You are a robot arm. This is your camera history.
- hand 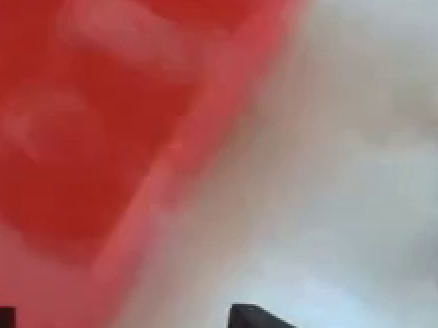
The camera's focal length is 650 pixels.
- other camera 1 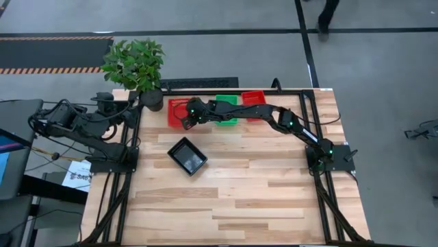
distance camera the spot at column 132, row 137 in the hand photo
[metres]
~0.188 m.
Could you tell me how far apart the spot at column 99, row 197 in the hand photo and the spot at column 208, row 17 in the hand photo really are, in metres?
~0.064 m.
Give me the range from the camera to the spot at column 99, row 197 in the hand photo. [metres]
~0.181 m.
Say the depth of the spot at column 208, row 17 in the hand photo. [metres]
~0.201 m.
